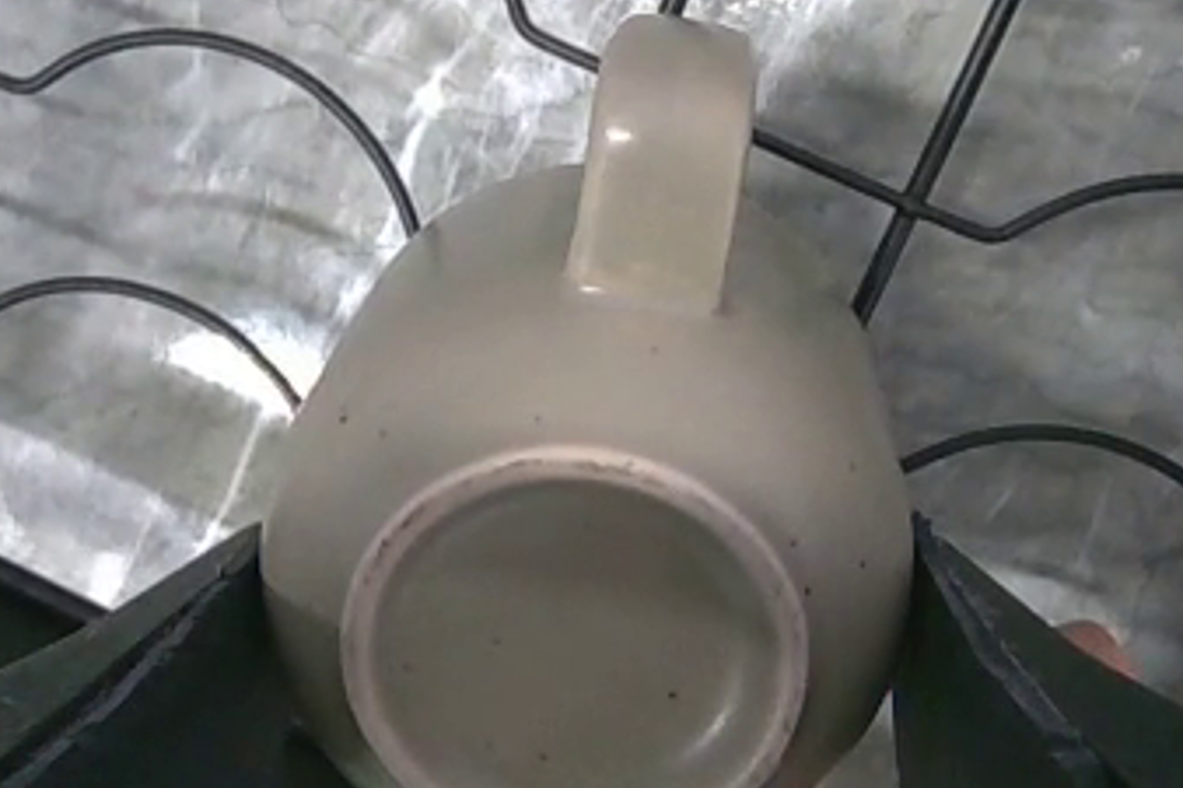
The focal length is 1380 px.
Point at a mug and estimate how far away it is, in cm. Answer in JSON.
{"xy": [586, 534], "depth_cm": 11.2}
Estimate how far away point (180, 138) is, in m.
0.210
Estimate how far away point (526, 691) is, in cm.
11.7
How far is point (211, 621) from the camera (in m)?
0.117
